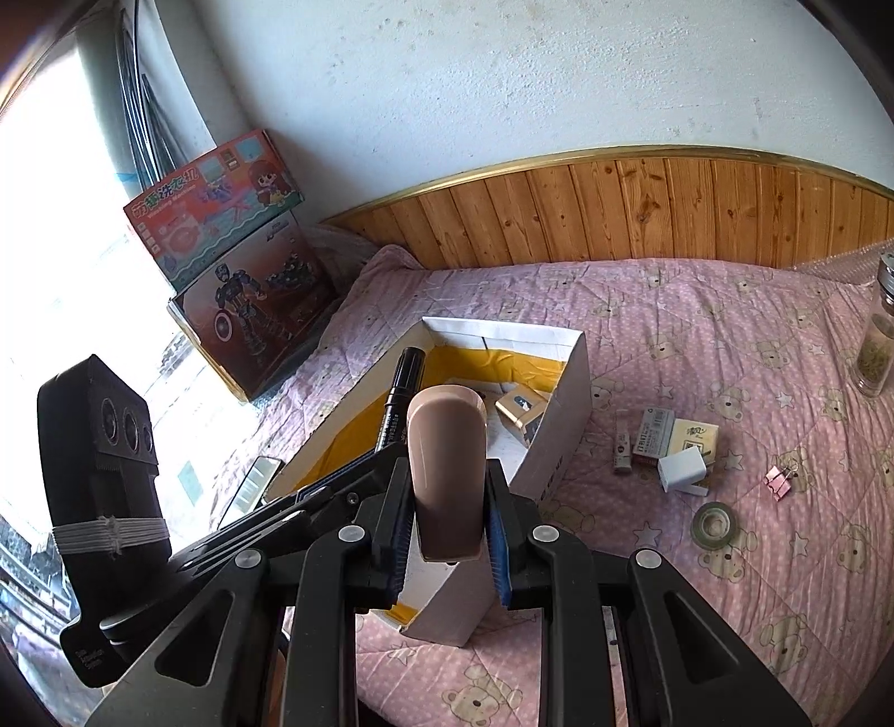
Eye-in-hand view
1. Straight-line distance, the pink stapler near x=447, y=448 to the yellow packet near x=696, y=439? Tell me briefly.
Best guess: 12 in.
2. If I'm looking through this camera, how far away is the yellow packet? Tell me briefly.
Roughly 11 in.
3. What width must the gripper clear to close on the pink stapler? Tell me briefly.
About 1 in across.
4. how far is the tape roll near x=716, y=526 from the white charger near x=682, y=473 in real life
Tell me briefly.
Looks like 3 in.
